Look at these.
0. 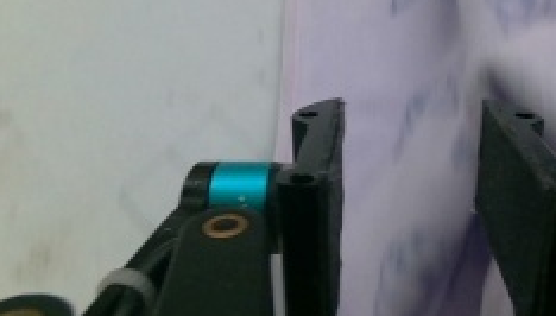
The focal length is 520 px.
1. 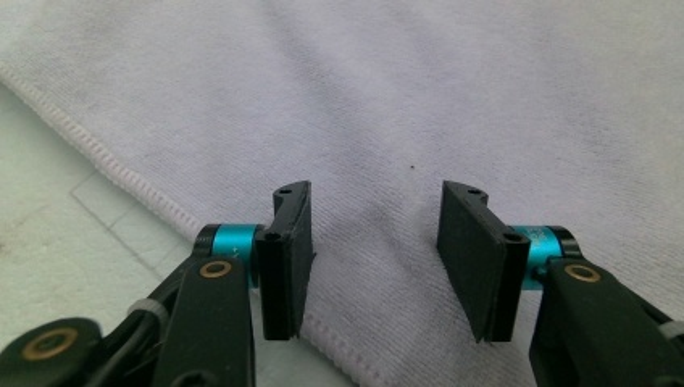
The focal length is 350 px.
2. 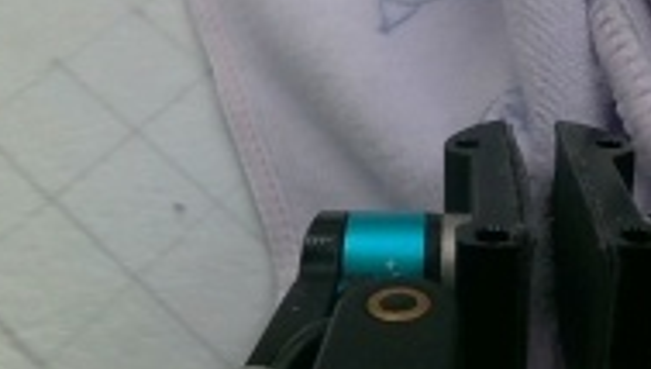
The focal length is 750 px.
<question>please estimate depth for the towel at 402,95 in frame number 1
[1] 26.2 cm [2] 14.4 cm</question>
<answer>[2]</answer>
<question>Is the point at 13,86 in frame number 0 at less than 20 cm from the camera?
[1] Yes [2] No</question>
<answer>[2]</answer>
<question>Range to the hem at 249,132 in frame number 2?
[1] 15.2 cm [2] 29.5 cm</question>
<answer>[1]</answer>
